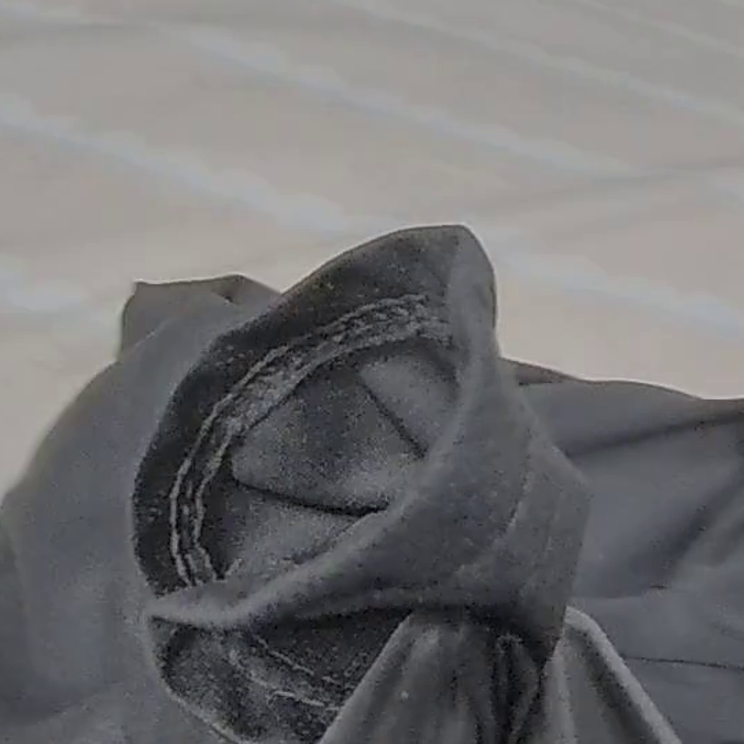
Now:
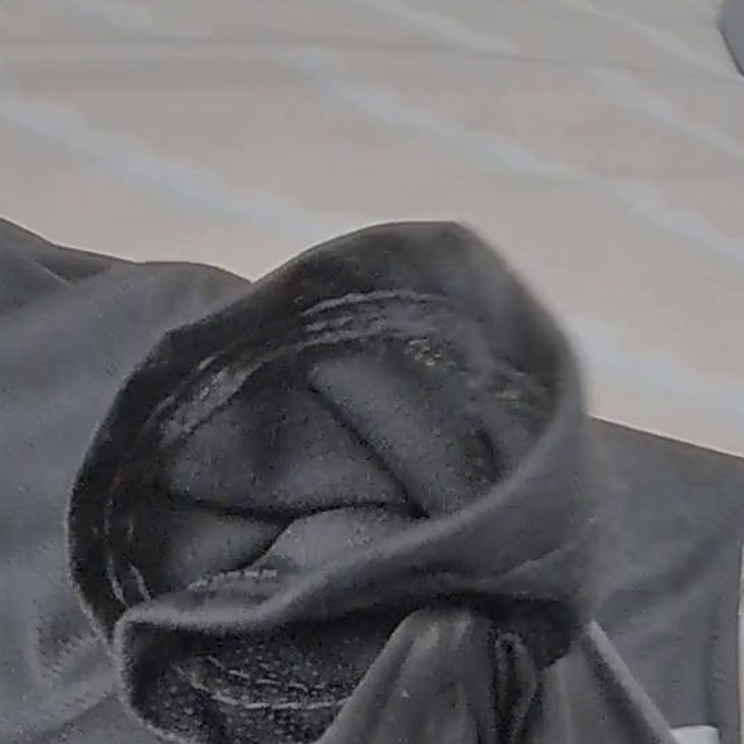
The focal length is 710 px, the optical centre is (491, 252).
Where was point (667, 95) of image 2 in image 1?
out of view
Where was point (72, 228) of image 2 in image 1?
[676, 371]
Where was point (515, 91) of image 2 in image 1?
out of view
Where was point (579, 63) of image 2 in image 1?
out of view
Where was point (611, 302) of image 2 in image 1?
out of view
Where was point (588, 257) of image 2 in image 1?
out of view
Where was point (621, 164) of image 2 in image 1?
out of view
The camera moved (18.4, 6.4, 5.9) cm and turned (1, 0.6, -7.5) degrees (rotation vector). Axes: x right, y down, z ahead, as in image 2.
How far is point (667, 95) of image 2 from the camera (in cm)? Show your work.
In image 1: out of view, so can't triangulate
Estimated depth: about 34.8 cm
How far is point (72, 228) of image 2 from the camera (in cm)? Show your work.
In image 1: (676, 371)
Lens distortion: too large to triangulate
Estimated depth: about 19.4 cm
